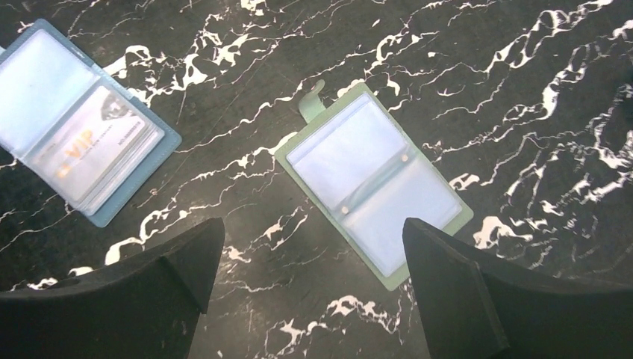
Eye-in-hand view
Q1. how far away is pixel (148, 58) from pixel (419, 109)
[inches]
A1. 9.8

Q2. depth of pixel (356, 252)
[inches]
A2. 11.1

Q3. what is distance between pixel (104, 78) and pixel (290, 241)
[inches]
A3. 8.5

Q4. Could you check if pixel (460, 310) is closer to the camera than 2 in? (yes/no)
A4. No

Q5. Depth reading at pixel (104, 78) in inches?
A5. 11.0

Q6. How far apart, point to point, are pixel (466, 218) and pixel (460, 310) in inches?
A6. 8.7

